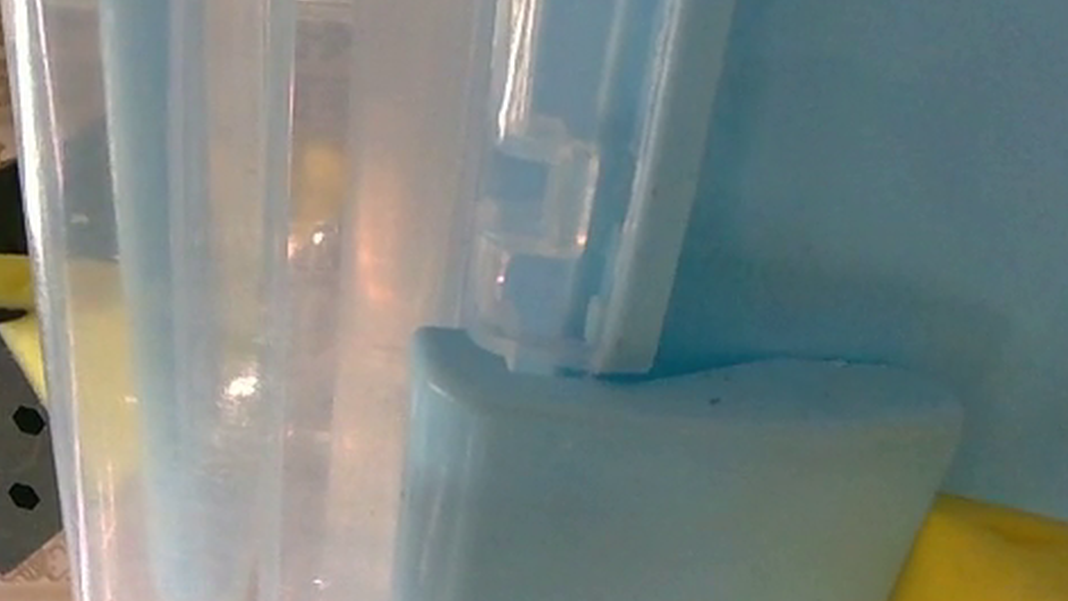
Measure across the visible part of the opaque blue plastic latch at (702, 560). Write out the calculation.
Actual size ≈ 4.6 cm
Edge pixels: (399, 535), (894, 576)
Size in pixels = √((894 - 399)² + (576 - 535)²) = 497 px
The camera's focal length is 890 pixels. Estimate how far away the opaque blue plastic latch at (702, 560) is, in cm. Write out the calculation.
Distance from the camera = focal length · actual size / size in pixels = 890 · 4.6 / 497 = 8.2 cm
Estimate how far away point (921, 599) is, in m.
0.084
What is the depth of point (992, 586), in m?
0.074
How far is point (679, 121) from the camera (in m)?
0.072
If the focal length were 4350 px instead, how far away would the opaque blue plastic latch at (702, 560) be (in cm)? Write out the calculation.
Distance from the camera = focal length · actual size / size in pixels = 4350 · 4.6 / 497 = 40.3 cm
